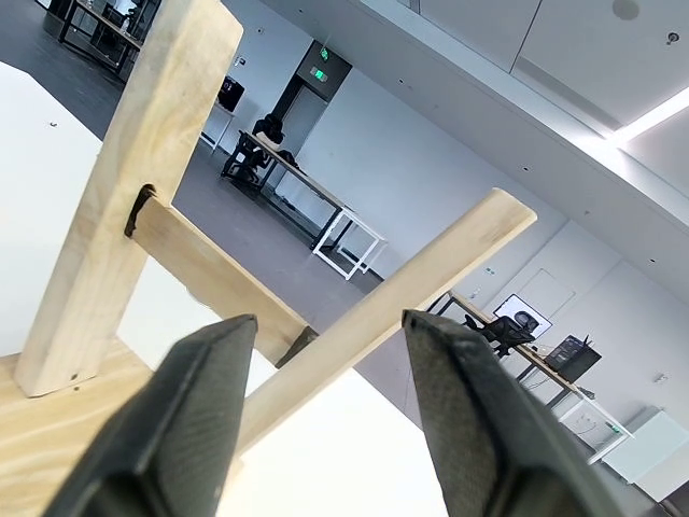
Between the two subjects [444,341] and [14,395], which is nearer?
[444,341]

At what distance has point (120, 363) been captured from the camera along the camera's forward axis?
0.241 m

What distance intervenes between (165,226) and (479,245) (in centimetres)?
15.3

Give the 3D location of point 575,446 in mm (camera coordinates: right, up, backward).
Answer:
(40, -28, -55)

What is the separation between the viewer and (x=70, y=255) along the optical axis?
0.557ft

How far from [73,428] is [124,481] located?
19.6cm

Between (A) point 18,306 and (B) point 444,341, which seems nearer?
(B) point 444,341

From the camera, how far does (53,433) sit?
181 millimetres

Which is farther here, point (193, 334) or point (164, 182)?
point (164, 182)

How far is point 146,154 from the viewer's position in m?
0.162

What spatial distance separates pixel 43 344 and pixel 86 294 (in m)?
0.038

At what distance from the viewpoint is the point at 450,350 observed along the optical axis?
0.069 m

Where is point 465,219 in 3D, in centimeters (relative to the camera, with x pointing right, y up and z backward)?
(5.4, 2.7, -14.2)

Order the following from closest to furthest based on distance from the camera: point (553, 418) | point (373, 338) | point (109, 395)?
point (553, 418), point (373, 338), point (109, 395)

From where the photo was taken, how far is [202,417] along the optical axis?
65 millimetres

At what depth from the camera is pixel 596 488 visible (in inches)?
1.90

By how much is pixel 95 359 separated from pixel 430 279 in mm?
216

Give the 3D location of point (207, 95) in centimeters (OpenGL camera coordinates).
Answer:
(-7.0, 9.7, -17.0)

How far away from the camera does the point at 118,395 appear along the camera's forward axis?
22.0cm

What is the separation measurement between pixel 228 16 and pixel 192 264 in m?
0.121

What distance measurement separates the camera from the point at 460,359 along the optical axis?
66mm

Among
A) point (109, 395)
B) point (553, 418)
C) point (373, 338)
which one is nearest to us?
point (553, 418)

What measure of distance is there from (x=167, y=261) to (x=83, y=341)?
0.084 meters
